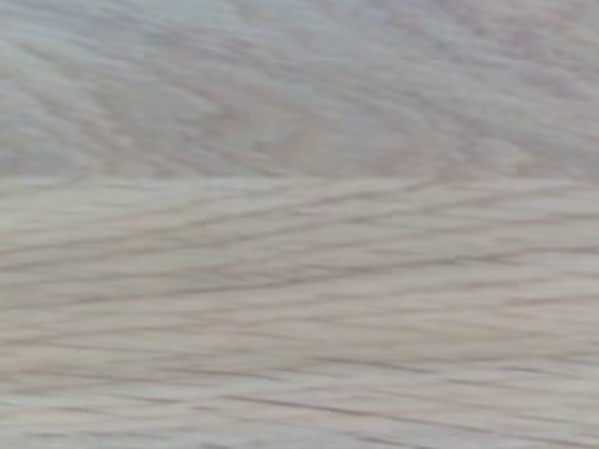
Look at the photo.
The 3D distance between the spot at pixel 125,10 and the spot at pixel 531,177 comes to 3.2 in.
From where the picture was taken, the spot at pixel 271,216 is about 8.5 in away.
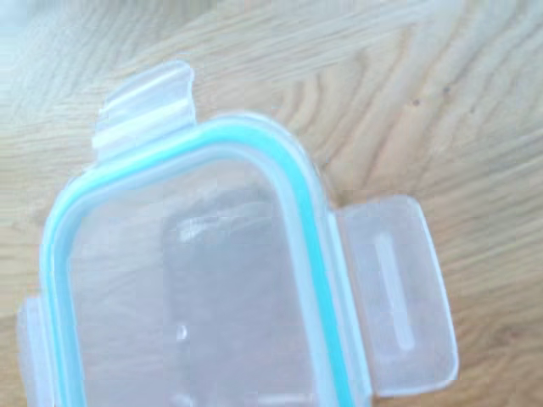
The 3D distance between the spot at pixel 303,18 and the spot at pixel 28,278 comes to 8.6 in.
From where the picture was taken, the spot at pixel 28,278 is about 12.0 in away.
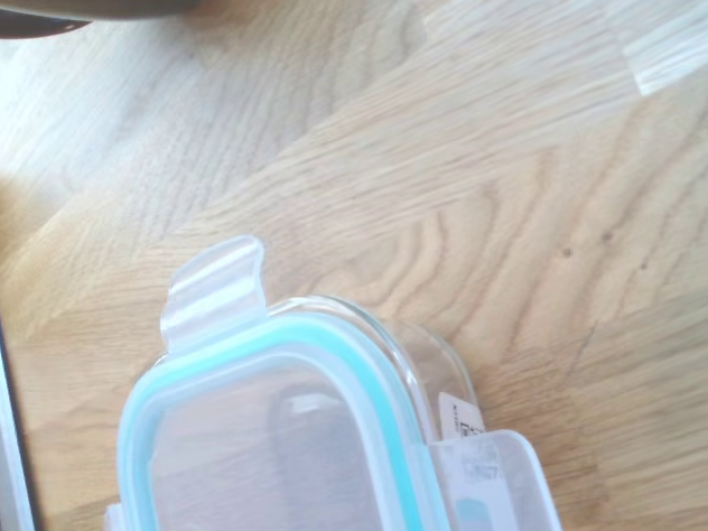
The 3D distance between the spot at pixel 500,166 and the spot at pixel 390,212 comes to 1.7 in.
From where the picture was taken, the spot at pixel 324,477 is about 6.8 in away.
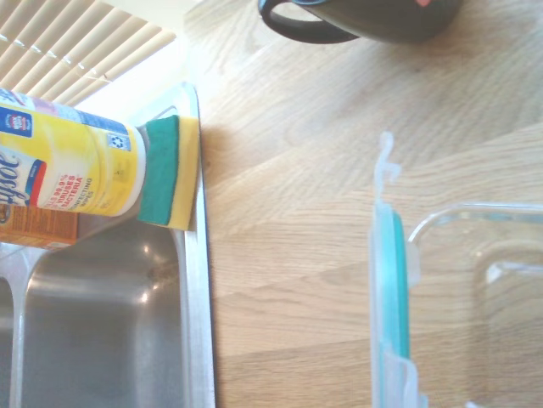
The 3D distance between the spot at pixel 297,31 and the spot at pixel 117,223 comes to 13.0 in.
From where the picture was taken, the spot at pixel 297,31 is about 13.2 in away.
